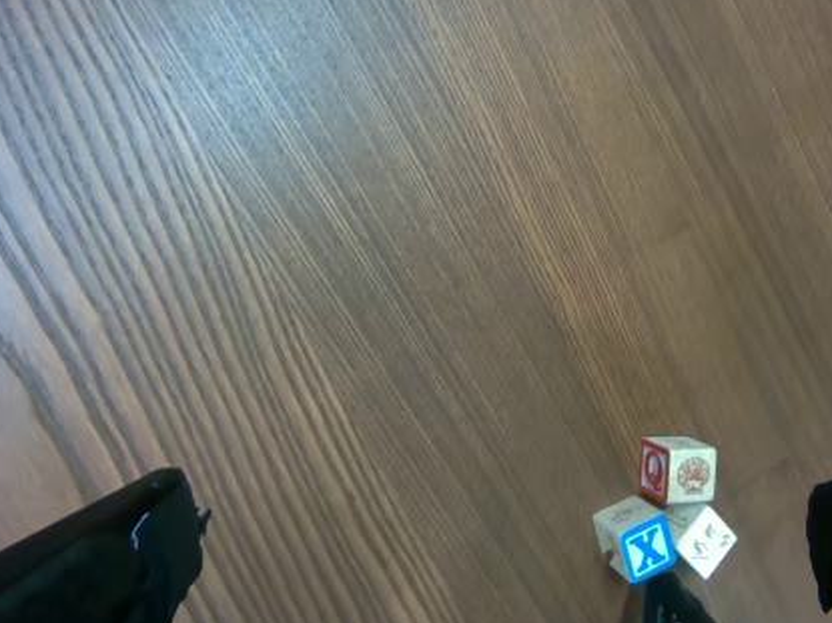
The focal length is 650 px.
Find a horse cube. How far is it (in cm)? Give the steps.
Position in the image: (630, 523)
Edges: (618, 503), (653, 574)
Apparent span = √((653 − 618)² + (574 − 503)²) = 79 px
Actual span ≈ 4.0 cm
Depth = focal length × actual span ÷ apparent span = 650 × 4.0 ÷ 79 = 32.9 cm
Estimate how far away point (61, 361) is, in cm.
27.9
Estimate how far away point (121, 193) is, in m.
0.287
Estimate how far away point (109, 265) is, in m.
0.285
